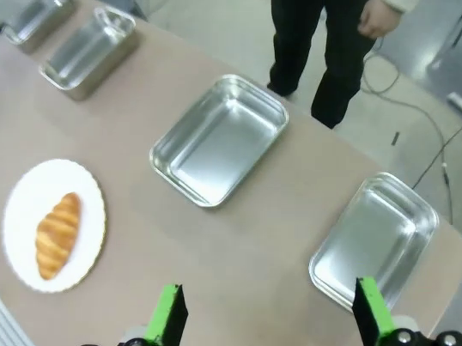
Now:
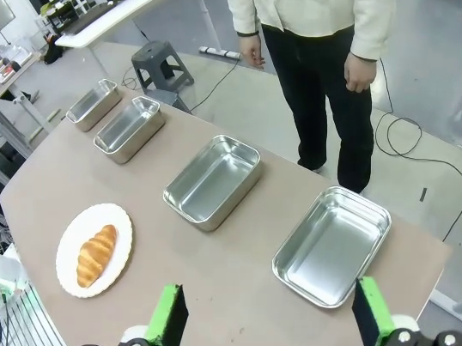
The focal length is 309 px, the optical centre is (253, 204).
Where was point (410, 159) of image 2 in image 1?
[384, 99]
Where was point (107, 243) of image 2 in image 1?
[72, 220]
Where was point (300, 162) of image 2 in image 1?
[271, 87]
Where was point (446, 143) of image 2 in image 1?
[423, 90]
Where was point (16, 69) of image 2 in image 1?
out of view
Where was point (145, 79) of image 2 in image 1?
out of view
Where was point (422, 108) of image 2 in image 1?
[401, 48]
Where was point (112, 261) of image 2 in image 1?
[80, 244]
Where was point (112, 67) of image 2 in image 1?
out of view
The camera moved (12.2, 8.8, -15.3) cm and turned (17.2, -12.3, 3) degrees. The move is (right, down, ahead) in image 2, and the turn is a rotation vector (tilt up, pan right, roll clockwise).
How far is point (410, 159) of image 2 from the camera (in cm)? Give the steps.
Match in image 1: (384, 99)
Lens distortion: too large to triangulate
Depth by eye ~ 156.1 cm
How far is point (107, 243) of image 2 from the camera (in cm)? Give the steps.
Match in image 1: (72, 220)
Lens distortion: too large to triangulate
Depth by eye ~ 59.1 cm
